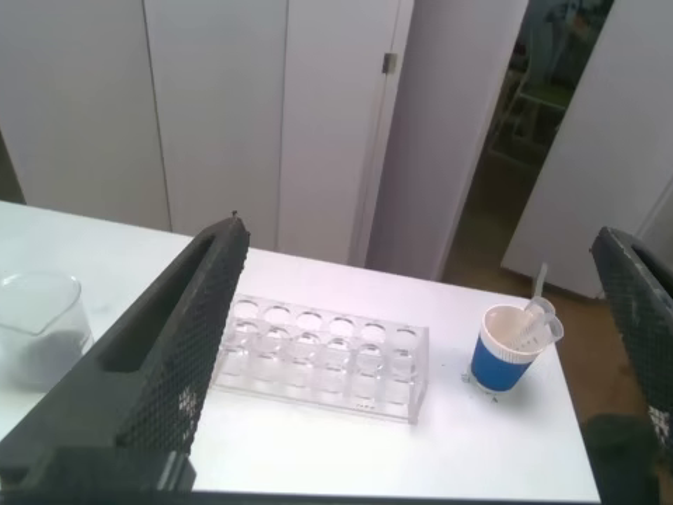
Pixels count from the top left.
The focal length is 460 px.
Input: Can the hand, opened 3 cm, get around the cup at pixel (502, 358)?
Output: no
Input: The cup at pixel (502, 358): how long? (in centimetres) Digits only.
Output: 10.4
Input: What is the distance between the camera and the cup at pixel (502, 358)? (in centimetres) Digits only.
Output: 50.8
